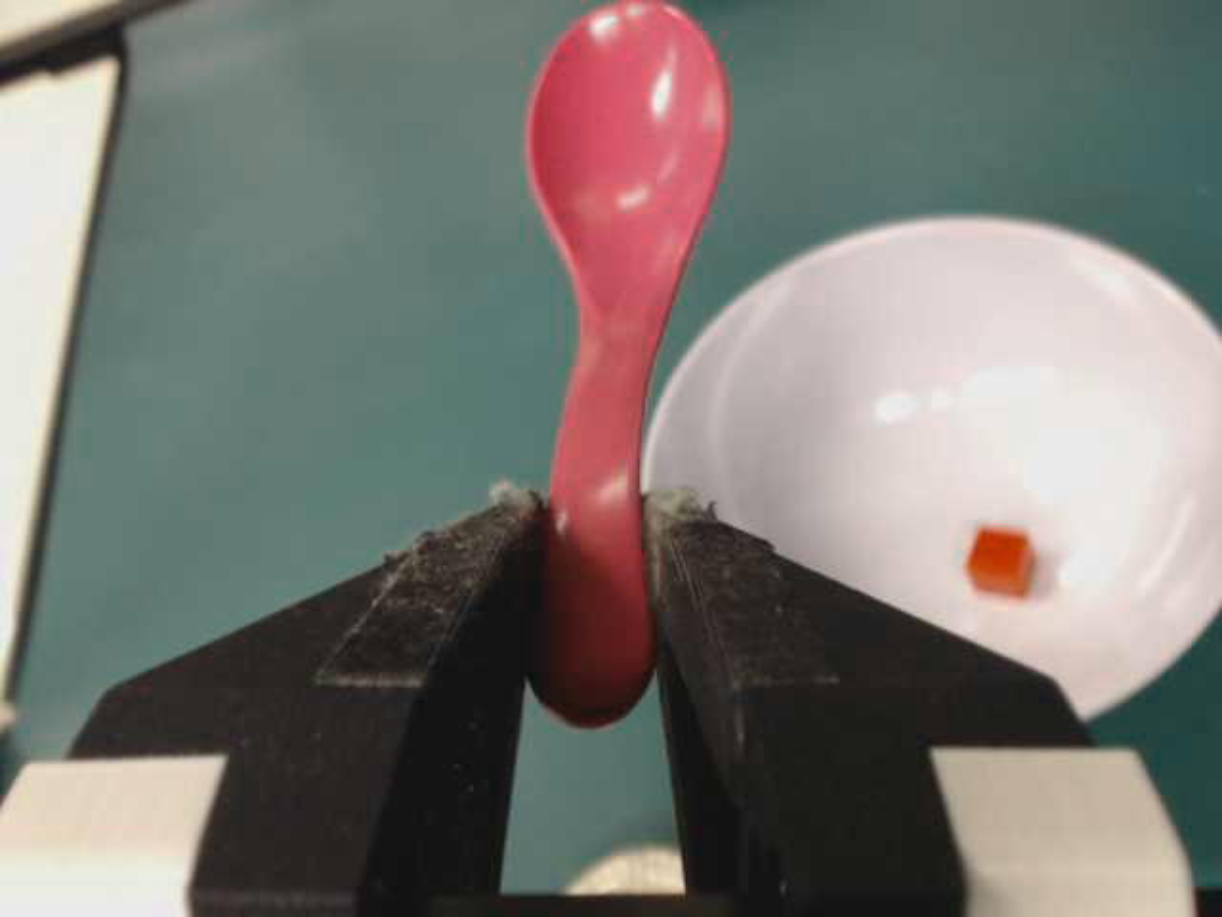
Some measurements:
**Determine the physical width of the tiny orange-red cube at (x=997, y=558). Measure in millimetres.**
18 millimetres.

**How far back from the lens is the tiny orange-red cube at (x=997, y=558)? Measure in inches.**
13.6 inches.

